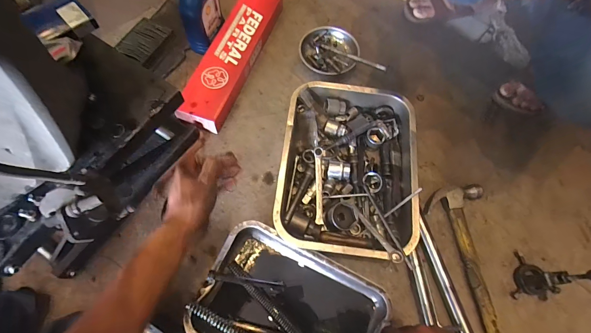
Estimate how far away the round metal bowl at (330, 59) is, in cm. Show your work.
Endpoints: (298, 52), (360, 52)
Real span ~ 15.3 cm
Span in pixels = 360 - 298 = 62 px
Focal length ~ 300 px
Depth = focal length * real span / span in pixels = 300 * 15.3 / 62 = 74.0 cm
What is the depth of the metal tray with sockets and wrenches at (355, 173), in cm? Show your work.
Endpoints: (346, 84), (346, 255)
Real span ~ 34.8 cm
Span in pixels = 255 - 84 = 171 px
Depth = focal length * real span / span in pixels = 300 * 34.8 / 171 = 61.1 cm
